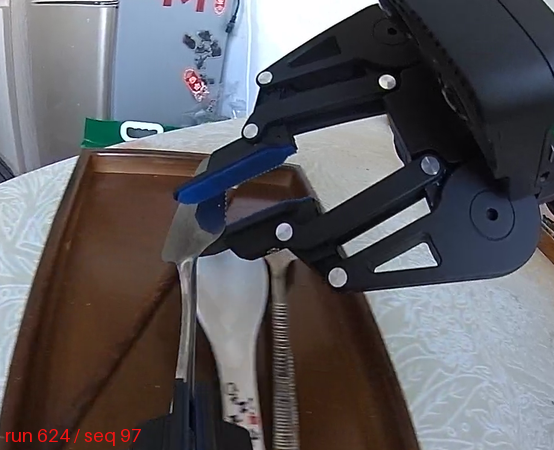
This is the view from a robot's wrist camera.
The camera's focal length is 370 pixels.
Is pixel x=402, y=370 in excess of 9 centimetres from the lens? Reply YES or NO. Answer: YES
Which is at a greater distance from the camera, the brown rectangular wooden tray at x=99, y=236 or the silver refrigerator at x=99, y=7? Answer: The silver refrigerator is the farther one.
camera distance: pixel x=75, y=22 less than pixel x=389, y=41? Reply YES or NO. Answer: NO
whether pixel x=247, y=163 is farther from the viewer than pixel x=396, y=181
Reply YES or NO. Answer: YES
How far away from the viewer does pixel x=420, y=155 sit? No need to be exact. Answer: Its depth is about 13 centimetres.
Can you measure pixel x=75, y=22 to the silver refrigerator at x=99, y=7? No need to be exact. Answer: I'd say 10 centimetres.
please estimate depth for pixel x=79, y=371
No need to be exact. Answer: 14 centimetres from the camera.
